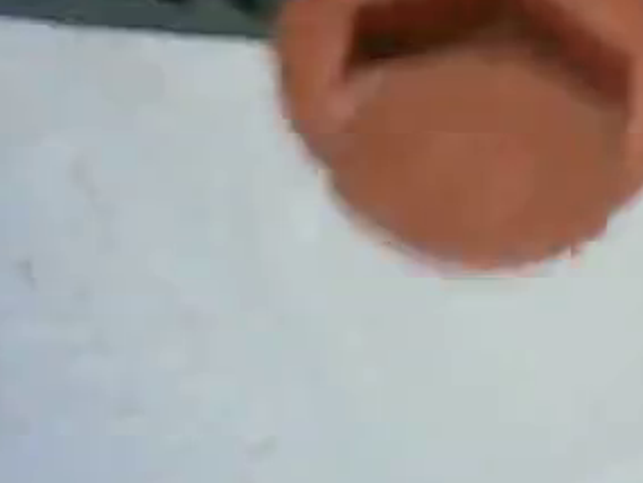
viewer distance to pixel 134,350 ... 9.4 inches.
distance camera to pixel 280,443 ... 9.2 inches.
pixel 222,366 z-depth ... 9.5 inches.
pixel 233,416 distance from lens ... 9.3 inches.
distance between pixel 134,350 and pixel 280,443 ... 1.6 inches.
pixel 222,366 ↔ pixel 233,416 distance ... 0.5 inches.
